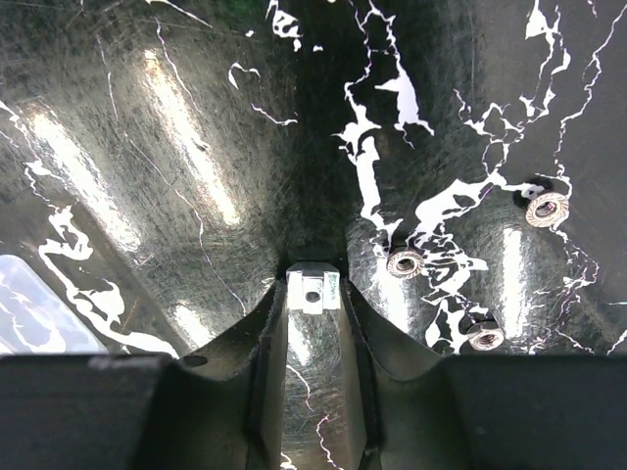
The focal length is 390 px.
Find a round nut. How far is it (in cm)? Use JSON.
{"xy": [547, 210], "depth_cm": 12.7}
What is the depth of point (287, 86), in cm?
10.5
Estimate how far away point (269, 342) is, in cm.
8.6
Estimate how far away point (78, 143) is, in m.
0.114
